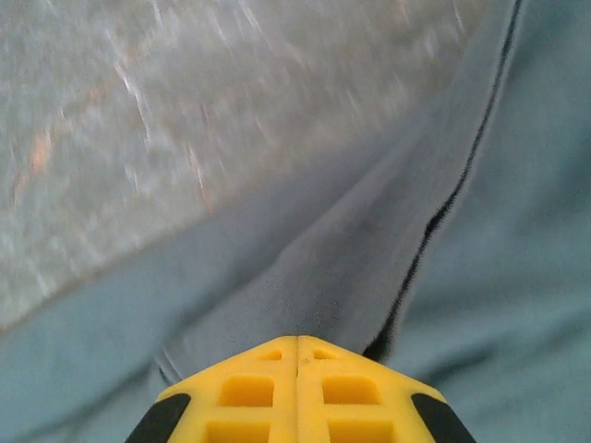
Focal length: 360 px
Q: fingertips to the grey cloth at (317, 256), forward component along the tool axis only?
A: It's 73 mm.
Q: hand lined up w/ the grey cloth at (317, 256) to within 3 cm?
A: Yes.
